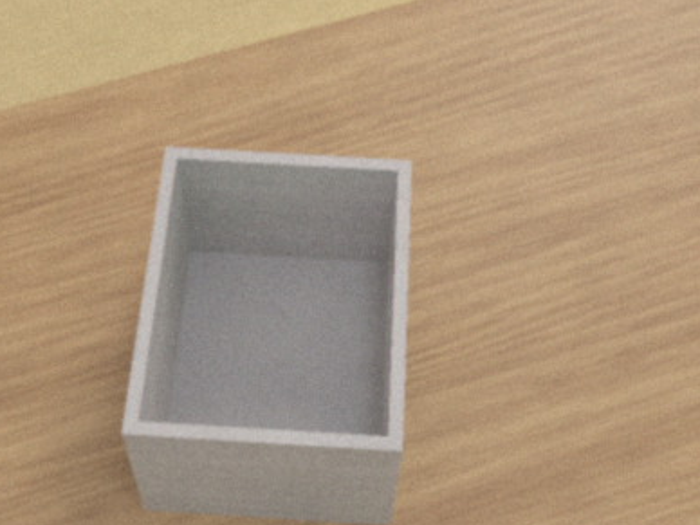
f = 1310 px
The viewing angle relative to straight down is 30°.
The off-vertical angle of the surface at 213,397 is 90°.
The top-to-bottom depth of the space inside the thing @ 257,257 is 10.6cm.
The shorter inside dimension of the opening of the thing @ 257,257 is 12.9cm.
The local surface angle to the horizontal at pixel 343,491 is 90°.
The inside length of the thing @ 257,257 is 16.4cm.
